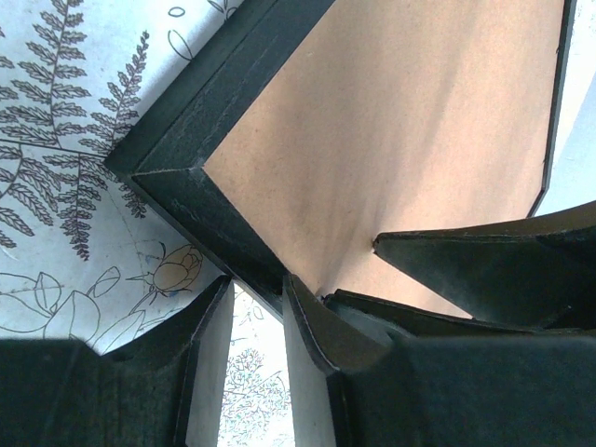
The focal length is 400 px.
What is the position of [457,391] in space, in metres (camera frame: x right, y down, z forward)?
(0.012, 0.013, 0.032)

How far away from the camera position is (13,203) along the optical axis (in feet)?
0.282

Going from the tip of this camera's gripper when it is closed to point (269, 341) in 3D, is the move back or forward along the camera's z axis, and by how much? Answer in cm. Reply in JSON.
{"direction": "forward", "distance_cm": 3.6}

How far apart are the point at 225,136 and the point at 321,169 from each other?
5.4 cm

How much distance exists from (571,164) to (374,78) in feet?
1.923

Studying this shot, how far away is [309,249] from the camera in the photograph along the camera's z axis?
16.8 cm

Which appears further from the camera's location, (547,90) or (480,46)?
(547,90)

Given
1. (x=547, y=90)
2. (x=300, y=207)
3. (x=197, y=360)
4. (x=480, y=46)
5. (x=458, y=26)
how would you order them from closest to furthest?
(x=197, y=360), (x=300, y=207), (x=458, y=26), (x=480, y=46), (x=547, y=90)

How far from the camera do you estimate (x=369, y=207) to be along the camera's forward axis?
19.6 centimetres

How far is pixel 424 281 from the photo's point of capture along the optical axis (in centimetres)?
20.2

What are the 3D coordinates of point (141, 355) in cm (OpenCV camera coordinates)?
(-2.9, 2.4, 7.0)

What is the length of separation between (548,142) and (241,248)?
442mm

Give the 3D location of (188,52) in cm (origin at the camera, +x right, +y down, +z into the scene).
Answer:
(-3.0, -4.7, 10.8)

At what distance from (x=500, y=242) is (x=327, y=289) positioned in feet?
0.242

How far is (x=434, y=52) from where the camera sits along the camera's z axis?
0.197 m

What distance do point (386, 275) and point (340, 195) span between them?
0.082 meters

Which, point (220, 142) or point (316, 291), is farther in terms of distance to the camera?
point (316, 291)

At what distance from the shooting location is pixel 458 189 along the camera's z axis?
0.936ft

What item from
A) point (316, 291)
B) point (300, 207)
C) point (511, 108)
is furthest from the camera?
point (511, 108)

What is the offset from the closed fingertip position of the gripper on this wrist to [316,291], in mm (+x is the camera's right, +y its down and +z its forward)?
(24, 11, 34)

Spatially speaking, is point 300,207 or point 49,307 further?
point 300,207

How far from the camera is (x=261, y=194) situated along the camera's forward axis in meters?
0.135

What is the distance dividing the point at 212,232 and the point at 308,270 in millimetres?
60

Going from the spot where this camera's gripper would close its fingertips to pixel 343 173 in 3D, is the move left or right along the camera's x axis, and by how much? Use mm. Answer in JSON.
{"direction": "right", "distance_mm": 34}

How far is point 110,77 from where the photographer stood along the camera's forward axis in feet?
0.308

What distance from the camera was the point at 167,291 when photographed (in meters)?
0.129

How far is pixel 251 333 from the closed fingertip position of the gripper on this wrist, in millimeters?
37
